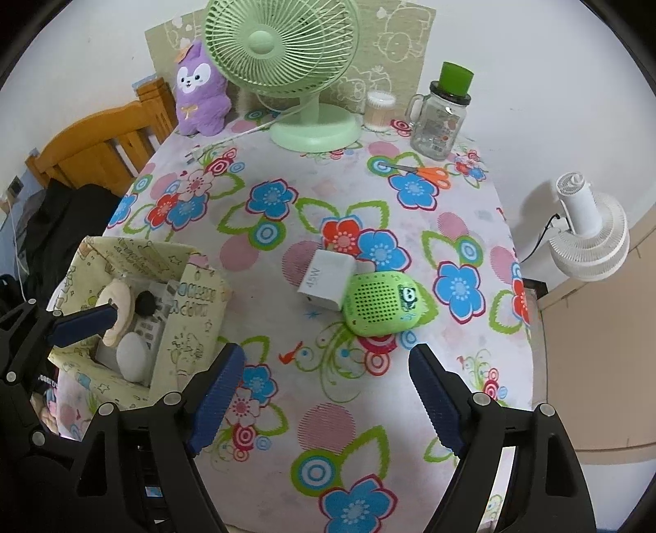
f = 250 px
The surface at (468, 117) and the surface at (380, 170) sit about 306 millimetres from each other.
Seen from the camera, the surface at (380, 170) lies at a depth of 378 millimetres.
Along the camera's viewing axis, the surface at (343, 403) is 236 millimetres out.
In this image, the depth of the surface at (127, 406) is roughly 135 millimetres.
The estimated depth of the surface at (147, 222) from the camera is 331 millimetres.
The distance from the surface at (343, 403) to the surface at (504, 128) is 658 millimetres.
